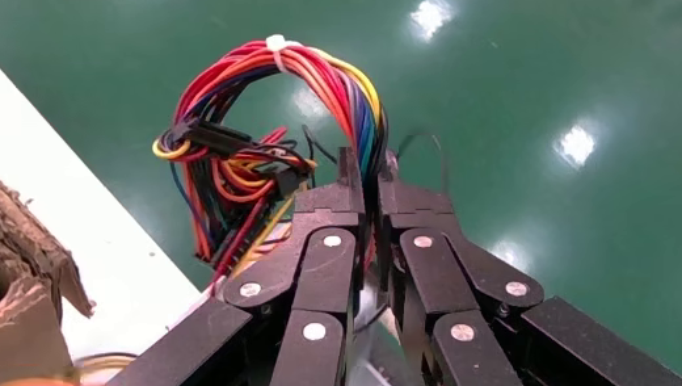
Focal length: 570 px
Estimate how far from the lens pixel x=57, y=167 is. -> 0.589 m
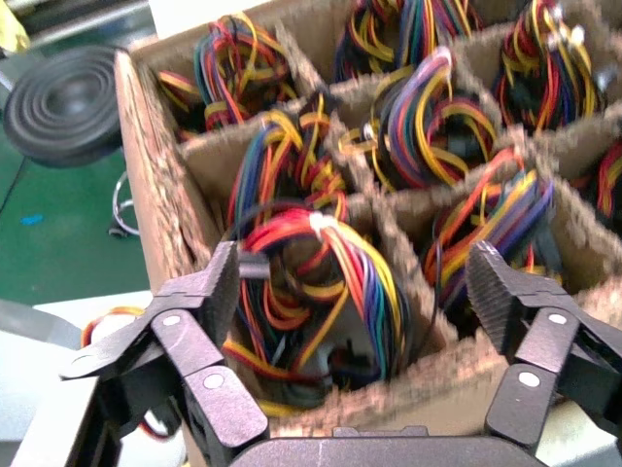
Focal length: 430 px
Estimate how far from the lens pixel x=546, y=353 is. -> 0.091 m
